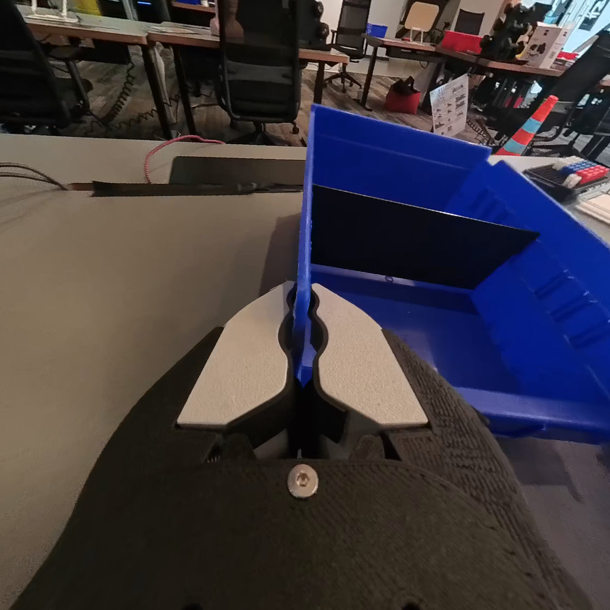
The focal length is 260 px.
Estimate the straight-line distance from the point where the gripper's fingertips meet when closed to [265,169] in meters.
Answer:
0.35

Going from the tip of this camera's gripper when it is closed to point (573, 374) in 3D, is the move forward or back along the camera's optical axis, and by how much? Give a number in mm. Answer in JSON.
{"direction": "forward", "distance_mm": 32}

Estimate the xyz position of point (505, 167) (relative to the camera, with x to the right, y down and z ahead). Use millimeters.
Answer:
(203, -139, 260)

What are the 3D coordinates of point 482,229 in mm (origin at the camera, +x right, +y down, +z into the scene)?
(150, -63, 215)

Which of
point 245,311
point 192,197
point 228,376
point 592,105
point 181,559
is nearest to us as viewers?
point 181,559

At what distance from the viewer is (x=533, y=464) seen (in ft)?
0.57

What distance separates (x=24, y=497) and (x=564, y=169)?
0.83m

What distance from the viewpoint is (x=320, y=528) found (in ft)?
0.14

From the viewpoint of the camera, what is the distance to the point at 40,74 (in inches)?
47.91

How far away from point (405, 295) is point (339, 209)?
4.25 inches

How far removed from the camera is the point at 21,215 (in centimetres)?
27.6

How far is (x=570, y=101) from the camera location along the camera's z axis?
2083 millimetres

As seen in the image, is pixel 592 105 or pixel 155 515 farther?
pixel 592 105

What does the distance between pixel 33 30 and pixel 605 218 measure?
2428mm

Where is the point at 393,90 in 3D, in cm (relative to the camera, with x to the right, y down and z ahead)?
(124.4, -300.1, 358.5)

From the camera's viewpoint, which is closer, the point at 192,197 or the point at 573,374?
the point at 573,374

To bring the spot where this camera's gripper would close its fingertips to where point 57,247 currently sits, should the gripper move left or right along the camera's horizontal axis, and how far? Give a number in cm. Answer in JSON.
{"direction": "left", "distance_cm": 24.3}

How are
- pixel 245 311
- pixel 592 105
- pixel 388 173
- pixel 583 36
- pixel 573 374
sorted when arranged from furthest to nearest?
pixel 583 36
pixel 592 105
pixel 388 173
pixel 573 374
pixel 245 311

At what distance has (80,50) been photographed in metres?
1.37

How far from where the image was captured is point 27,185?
1.030 feet

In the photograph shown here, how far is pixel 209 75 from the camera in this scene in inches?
114.56

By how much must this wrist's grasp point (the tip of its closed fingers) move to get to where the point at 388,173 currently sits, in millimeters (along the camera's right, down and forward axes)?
(102, -149, 166)

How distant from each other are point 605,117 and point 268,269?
3.95 metres

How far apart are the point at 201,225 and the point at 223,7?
1775 mm

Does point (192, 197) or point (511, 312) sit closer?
point (511, 312)

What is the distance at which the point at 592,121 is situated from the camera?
247.8cm

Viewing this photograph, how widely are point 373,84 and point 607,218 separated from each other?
592.5 cm
